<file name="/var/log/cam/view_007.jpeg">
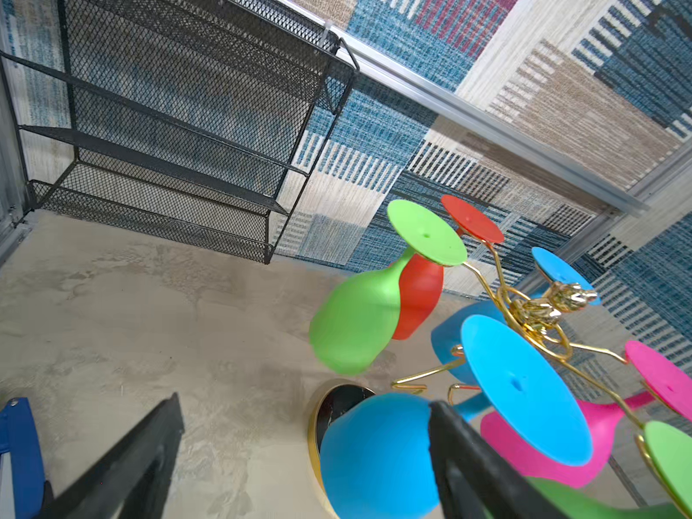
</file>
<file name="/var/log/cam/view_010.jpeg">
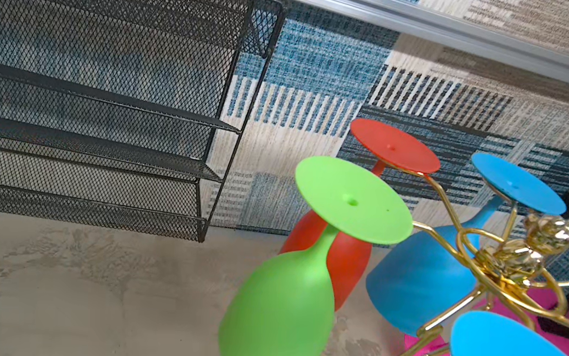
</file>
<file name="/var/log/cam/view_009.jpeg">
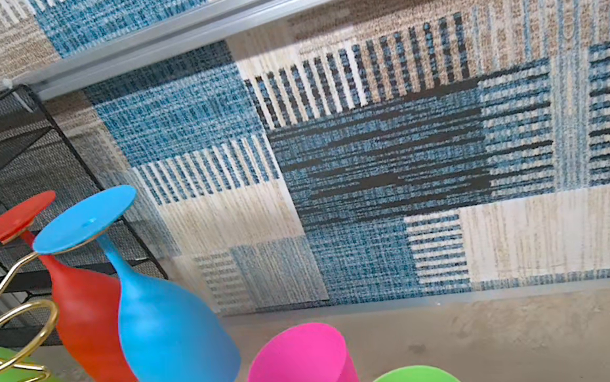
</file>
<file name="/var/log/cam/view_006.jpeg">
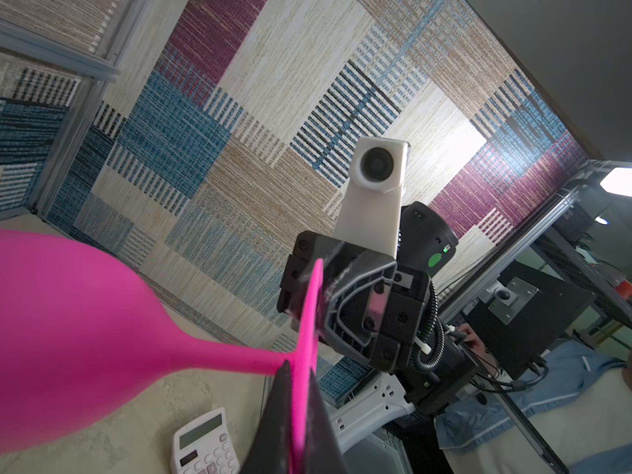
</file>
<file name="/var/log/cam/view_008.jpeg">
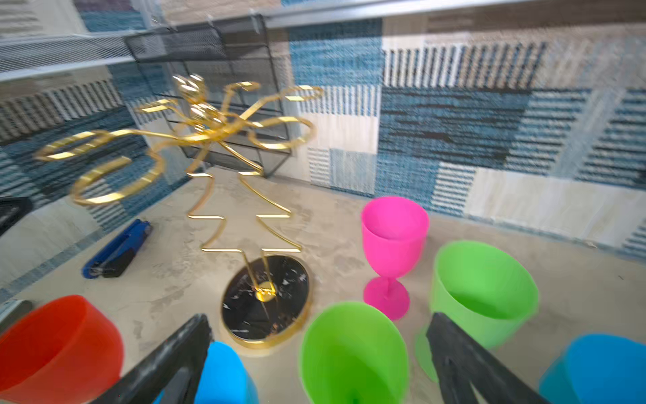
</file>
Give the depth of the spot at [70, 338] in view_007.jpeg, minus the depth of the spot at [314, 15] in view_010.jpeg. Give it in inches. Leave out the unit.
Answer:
-7.4
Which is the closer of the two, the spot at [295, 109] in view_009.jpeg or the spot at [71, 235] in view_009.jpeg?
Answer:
spot at [71, 235] in view_009.jpeg
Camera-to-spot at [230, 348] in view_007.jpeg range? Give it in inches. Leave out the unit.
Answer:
16.7
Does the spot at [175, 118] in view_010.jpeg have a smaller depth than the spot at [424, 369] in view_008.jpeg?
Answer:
No
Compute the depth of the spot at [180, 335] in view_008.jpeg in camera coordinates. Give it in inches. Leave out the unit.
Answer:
3.1
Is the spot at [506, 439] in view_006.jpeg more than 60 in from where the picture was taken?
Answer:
No
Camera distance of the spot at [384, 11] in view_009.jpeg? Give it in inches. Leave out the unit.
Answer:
18.3
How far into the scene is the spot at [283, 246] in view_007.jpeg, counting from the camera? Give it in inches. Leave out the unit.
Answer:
25.2
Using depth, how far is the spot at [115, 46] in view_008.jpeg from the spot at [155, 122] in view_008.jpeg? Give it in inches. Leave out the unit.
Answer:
7.6
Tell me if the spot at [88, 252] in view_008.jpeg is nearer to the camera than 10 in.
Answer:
No
